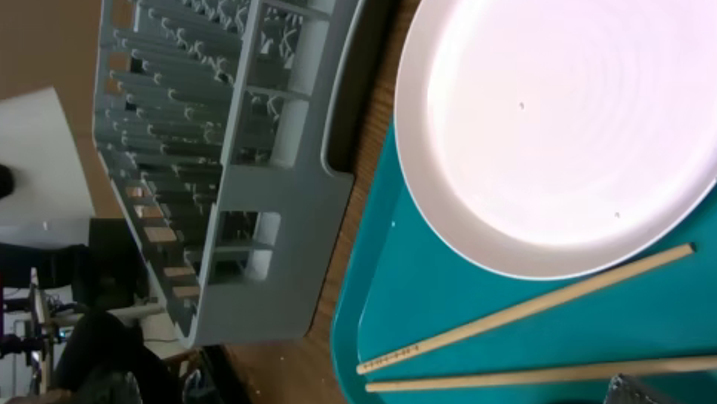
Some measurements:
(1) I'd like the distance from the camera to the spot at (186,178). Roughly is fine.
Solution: Looks like 41 cm.
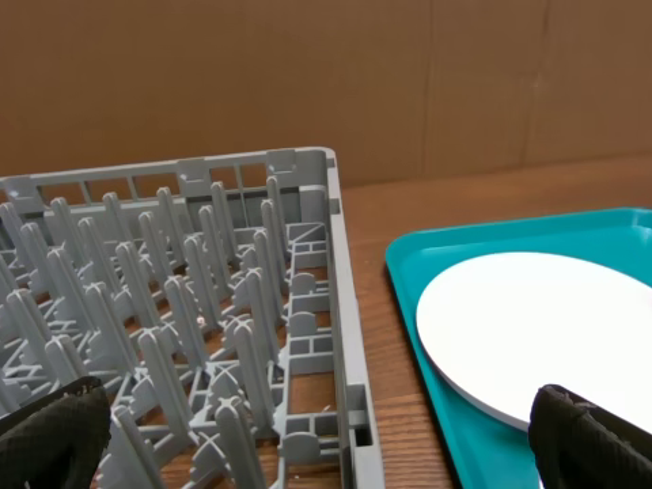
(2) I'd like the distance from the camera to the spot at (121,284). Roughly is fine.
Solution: Looks like 42 cm.
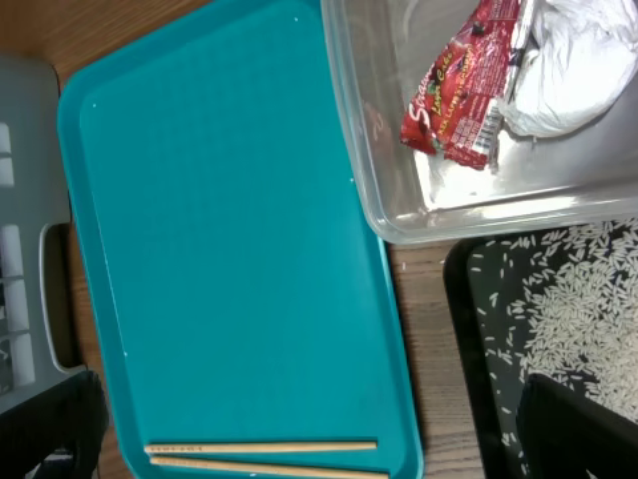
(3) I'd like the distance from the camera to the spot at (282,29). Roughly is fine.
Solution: Looks like 34 cm.
